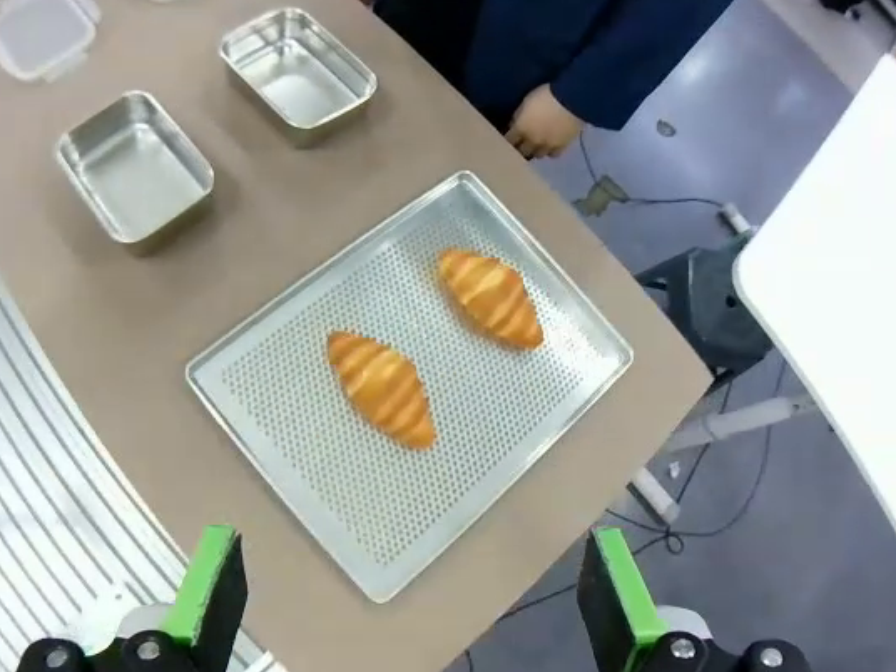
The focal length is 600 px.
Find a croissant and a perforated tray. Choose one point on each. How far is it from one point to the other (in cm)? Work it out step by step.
Croissant: at (380, 383), depth ~ 57.5 cm
Perforated tray: at (385, 505), depth ~ 59.1 cm
Offset in the image plane ~ 12.3 cm
Depth offset = 59.1 - 57.5 = 1.6 cm
Distance = sqrt(offset in the image plane**2 + depth offset**2) = sqrt(12.3**2 + 1.6**2) = 12.4 cm
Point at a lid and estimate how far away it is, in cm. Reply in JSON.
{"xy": [42, 29], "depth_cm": 65.6}
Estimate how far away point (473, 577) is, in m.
0.591
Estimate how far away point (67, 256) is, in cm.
59.1
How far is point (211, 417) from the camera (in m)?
0.582
